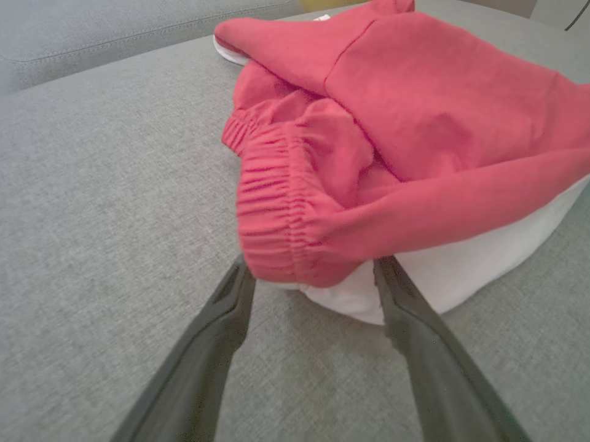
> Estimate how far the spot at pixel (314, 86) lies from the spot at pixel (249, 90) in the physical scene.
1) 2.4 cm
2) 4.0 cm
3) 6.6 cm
2)
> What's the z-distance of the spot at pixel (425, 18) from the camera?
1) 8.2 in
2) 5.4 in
2)
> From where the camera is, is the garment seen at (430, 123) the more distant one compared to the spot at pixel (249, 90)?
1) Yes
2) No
2)
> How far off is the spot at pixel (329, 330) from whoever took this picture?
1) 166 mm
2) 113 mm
2)
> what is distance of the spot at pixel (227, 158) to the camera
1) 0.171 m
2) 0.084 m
1)
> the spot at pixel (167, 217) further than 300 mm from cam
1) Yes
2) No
2)
